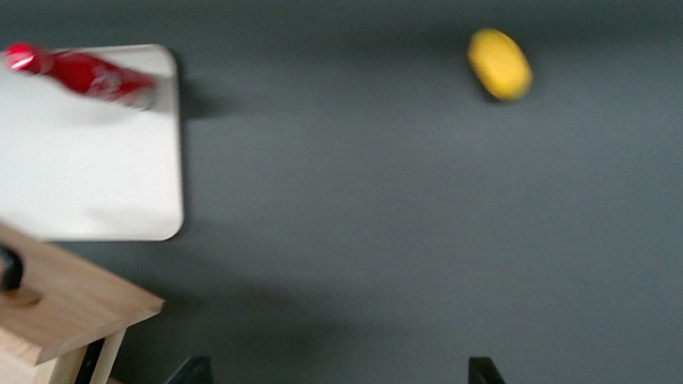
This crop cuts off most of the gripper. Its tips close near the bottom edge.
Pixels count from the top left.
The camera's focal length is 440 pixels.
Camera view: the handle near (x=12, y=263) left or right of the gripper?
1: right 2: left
2
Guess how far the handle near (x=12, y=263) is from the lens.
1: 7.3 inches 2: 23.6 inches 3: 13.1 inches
3
